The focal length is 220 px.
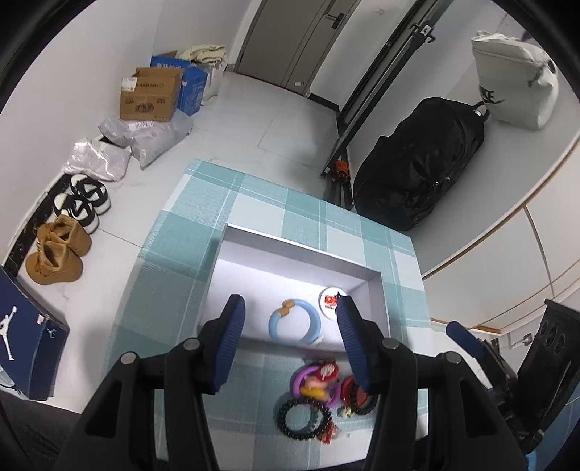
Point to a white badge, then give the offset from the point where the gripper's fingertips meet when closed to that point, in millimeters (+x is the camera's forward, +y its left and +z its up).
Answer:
(330,299), offset (132, -50, -29)

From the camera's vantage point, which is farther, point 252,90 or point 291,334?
point 252,90

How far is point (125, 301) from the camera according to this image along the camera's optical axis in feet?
0.560

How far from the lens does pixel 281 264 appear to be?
0.243 meters

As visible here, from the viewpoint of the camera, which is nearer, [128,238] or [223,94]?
[128,238]

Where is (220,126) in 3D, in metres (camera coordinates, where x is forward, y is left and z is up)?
(1.126, 0.404, 0.706)

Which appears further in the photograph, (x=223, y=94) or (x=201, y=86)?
(x=223, y=94)

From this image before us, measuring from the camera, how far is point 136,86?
0.575 m

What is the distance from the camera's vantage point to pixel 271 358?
0.204 metres

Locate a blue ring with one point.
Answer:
(294, 323)

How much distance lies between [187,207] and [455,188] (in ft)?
2.005

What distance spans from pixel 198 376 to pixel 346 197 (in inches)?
44.18

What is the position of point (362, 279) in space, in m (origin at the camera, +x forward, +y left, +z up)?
(0.258, -0.088, -0.039)

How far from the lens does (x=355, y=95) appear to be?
1684 mm

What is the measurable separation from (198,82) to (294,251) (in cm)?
122.2

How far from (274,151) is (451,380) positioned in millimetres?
1275

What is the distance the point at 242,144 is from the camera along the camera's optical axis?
1.102 meters

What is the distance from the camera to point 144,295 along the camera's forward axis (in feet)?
0.602

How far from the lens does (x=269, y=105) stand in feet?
5.036
